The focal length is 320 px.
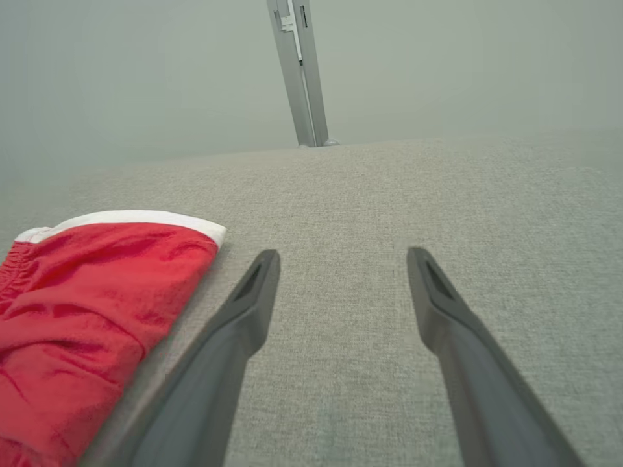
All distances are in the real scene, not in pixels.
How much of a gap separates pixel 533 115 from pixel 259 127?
0.583 metres

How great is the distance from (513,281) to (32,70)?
102.3 centimetres

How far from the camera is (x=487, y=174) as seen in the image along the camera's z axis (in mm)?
288

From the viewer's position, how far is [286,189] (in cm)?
32.2

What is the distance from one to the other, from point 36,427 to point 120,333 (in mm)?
52

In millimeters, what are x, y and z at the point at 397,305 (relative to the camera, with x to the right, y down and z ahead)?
(53, 44, 193)

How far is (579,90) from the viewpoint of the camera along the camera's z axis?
0.572 meters

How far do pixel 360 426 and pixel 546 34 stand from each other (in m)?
0.712

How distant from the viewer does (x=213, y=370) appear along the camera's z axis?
0.068 meters

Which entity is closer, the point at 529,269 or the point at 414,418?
the point at 414,418

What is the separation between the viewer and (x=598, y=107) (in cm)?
58.2

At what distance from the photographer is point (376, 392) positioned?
0.521 feet

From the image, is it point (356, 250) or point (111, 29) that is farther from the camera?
point (111, 29)

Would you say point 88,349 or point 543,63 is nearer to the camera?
point 88,349

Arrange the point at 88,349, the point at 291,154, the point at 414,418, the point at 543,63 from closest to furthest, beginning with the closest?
the point at 414,418 < the point at 88,349 < the point at 291,154 < the point at 543,63

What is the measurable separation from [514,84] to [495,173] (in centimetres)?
44.4

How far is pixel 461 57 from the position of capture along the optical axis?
22.93 inches

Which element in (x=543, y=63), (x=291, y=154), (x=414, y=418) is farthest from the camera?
(x=543, y=63)

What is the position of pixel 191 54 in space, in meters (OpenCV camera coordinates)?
(-0.246, -0.367, 0.661)

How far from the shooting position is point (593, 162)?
0.281 metres

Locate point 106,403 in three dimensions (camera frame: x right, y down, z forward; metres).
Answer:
(-0.102, 0.084, 0.161)

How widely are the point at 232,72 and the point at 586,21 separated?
0.666 meters

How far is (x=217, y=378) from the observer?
6.7 cm
